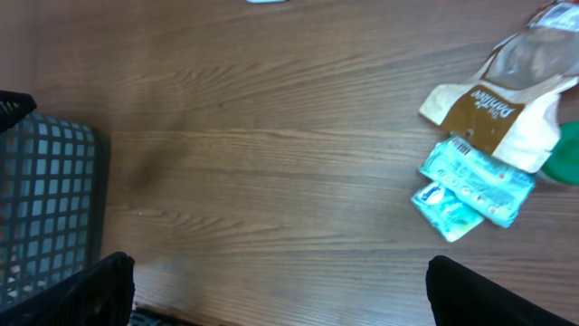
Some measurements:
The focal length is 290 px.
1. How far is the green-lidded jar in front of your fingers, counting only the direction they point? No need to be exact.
0.20 m
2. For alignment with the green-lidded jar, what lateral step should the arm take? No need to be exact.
right by 0.28 m
